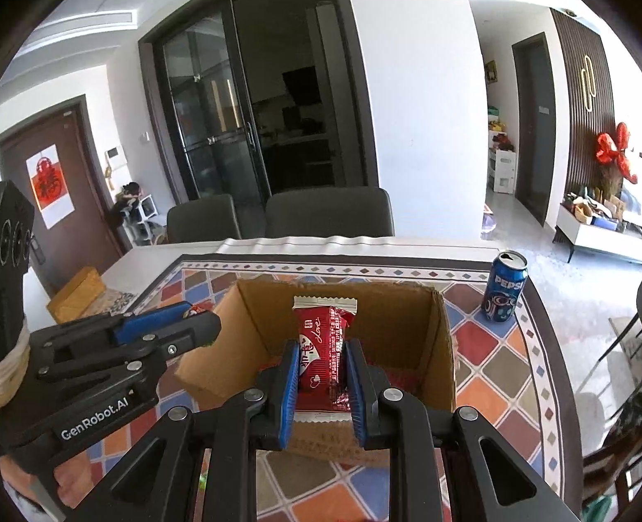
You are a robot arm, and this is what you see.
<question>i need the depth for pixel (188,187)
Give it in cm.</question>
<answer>177.8 cm</answer>
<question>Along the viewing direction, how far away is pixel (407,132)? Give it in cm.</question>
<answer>109.2 cm</answer>
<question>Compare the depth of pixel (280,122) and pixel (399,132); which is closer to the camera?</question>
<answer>pixel (399,132)</answer>
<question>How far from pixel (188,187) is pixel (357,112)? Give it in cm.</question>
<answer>140.2 cm</answer>
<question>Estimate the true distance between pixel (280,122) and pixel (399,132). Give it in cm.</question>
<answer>268.4 cm</answer>
